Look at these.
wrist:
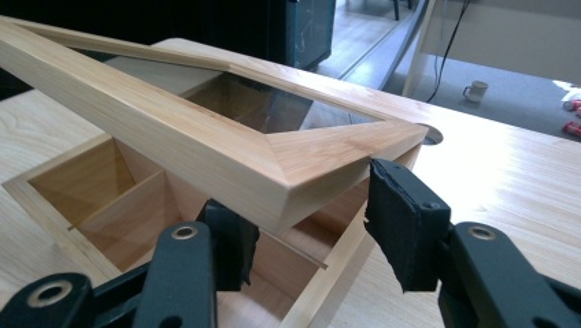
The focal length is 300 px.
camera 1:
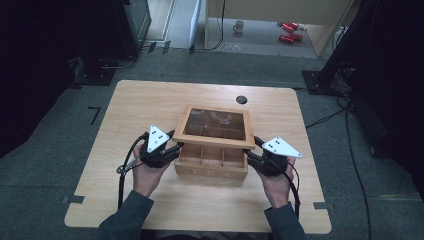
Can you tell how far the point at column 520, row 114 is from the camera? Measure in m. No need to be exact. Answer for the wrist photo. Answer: 1.7 m.
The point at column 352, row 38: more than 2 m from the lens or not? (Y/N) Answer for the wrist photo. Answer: Y.
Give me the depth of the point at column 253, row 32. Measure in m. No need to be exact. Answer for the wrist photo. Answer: 1.4 m.
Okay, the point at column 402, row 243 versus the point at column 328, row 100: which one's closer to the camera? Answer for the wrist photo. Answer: The point at column 402, row 243.
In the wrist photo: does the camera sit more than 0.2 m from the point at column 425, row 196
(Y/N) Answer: N.
